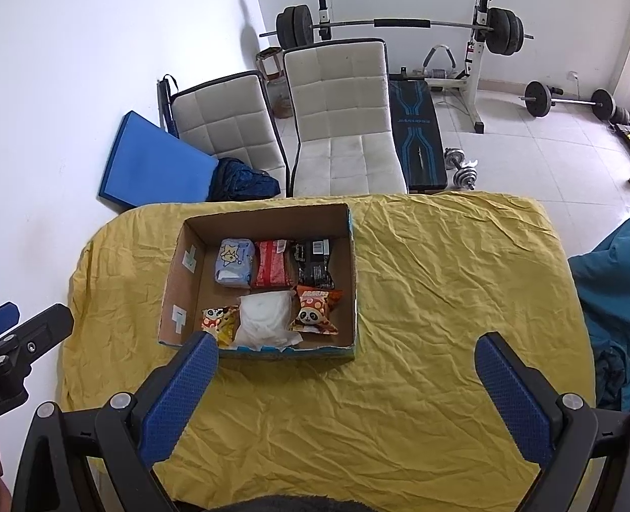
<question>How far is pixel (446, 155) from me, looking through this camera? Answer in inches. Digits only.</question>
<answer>59.1</answer>
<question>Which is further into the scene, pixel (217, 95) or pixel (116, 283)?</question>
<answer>pixel (217, 95)</answer>
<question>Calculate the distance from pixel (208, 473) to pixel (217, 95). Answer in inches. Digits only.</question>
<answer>42.1</answer>
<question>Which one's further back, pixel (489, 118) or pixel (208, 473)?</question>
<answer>pixel (489, 118)</answer>
